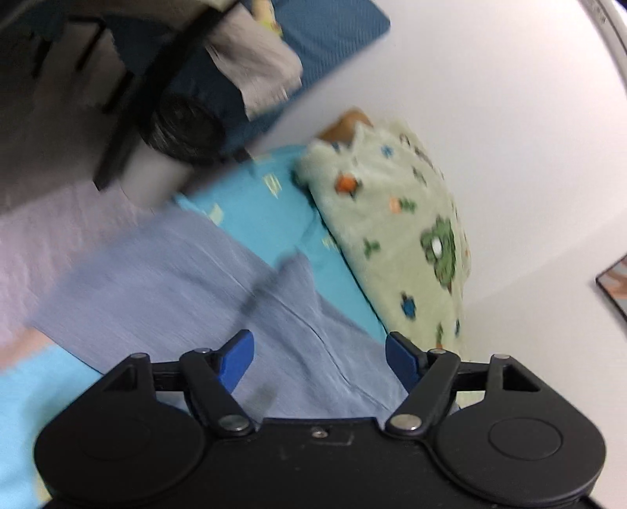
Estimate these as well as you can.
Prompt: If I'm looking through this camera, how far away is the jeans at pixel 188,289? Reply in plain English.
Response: The camera is separated from the jeans at pixel 188,289 by 10.1 in.

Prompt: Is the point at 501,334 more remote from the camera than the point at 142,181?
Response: yes

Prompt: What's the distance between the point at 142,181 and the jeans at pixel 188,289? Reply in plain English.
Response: The straight-line distance between the point at 142,181 and the jeans at pixel 188,289 is 21.5 in.

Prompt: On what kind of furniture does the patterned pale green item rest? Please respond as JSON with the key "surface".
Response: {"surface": "bed"}

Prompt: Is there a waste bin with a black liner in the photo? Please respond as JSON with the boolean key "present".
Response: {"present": true}

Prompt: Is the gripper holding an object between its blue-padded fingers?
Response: No, the gripper is empty.

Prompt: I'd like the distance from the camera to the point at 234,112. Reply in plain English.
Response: The distance between the camera and the point at 234,112 comes out to 26.4 in.

